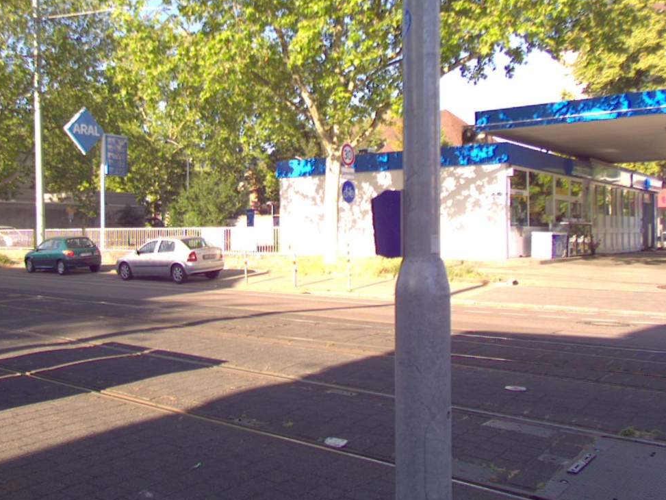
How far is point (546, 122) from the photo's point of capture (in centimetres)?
2270

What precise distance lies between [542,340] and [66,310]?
7.85m

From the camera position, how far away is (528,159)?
82.3 feet

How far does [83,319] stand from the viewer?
10378 millimetres

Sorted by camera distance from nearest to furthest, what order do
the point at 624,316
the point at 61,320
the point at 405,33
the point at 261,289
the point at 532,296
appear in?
the point at 405,33 → the point at 61,320 → the point at 624,316 → the point at 532,296 → the point at 261,289

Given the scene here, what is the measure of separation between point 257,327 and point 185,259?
38.2 feet

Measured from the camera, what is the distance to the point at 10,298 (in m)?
13.9

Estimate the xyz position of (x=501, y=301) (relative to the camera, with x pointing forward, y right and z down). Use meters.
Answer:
(15.82, 3.64, 1.09)

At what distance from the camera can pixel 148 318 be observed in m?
10.5

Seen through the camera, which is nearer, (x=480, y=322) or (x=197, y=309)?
(x=480, y=322)

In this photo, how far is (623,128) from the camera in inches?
959

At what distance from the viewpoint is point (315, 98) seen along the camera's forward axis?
2401cm

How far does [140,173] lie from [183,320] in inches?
2065

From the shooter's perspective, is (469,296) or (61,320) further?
(469,296)

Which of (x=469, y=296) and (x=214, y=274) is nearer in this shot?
(x=469, y=296)

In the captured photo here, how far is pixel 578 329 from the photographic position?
33.8 ft

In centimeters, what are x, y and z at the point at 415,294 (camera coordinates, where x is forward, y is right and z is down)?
(1703, 195, 105)

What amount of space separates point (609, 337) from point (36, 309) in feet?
29.8

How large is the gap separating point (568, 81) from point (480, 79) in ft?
152

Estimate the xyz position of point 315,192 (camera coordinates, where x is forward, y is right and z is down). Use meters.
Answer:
(27.97, -0.79, -2.26)

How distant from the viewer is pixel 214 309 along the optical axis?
1194 cm

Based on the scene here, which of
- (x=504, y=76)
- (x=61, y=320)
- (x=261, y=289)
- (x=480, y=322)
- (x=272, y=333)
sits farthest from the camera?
(x=504, y=76)

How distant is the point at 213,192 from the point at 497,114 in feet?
51.5
